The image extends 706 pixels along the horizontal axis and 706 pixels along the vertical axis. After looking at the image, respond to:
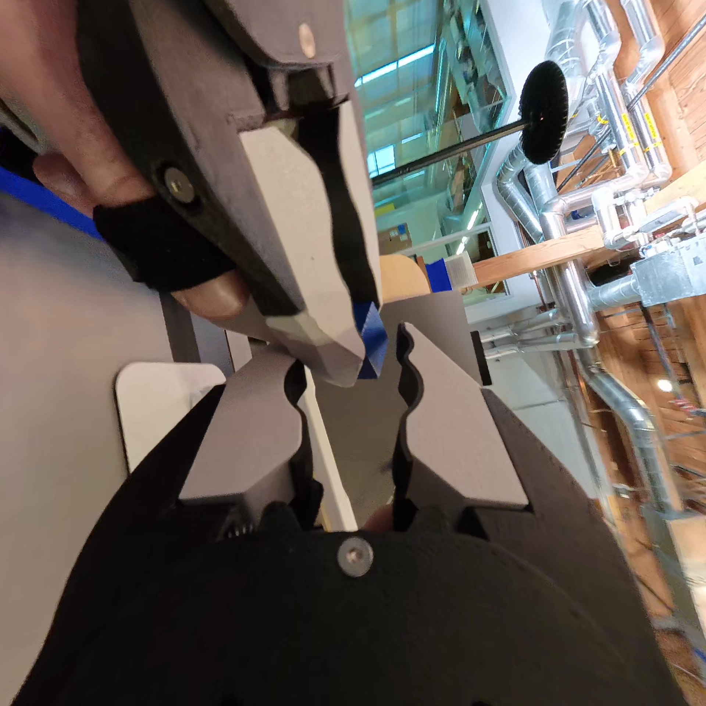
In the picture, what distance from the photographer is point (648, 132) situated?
2.16 metres

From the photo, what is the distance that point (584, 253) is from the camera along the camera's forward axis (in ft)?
7.80

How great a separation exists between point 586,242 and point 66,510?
3.11 meters

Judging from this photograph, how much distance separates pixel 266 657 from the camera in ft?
0.13

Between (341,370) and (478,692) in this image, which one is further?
(341,370)

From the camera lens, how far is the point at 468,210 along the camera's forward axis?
448.9cm

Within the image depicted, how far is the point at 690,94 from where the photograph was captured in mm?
2187

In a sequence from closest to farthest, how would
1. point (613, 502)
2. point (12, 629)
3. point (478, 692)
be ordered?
point (478, 692) → point (12, 629) → point (613, 502)

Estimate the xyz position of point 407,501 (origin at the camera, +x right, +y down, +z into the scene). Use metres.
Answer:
(0.017, 0.046, 0.091)

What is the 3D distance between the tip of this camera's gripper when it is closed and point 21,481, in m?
0.25

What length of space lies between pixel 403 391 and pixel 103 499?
0.29 metres

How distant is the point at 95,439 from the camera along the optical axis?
25.3cm

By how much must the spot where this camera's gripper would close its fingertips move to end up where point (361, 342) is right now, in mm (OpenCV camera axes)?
(3, 11, -40)

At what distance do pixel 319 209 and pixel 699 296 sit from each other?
3.44 meters

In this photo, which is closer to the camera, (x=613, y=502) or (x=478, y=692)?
(x=478, y=692)

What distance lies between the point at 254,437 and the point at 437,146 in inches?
237.80

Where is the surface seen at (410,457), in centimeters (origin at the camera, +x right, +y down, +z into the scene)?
(1.4, 2.5, 7.1)

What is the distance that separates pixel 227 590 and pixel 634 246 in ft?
11.12

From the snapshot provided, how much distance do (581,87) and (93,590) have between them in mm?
3493

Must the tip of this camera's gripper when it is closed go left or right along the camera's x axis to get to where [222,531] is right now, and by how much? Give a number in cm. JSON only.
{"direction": "left", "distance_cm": 2.5}

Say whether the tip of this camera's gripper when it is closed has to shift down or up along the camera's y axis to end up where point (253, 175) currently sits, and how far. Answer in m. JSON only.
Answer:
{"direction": "up", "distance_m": 0.022}

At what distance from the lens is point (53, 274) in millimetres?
256

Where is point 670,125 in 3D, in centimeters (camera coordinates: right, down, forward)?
(249.7, -178.4, 232.7)

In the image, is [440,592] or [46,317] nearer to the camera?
[440,592]

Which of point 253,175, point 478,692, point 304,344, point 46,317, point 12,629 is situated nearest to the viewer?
point 478,692

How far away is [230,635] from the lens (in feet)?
0.14

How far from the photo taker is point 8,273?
22.5 centimetres
